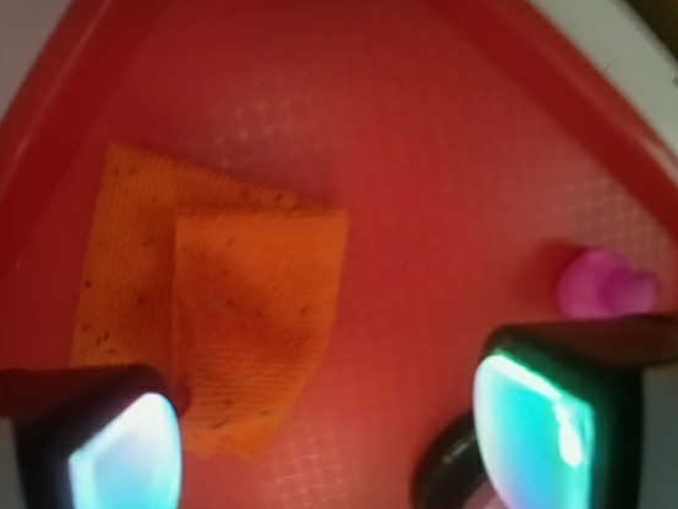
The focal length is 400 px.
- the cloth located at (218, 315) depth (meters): 0.121
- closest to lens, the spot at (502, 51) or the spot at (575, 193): spot at (502, 51)
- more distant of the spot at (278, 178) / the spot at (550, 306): spot at (550, 306)
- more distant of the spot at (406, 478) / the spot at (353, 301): spot at (406, 478)
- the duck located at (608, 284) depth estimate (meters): 0.142
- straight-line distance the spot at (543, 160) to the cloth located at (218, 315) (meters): 0.123
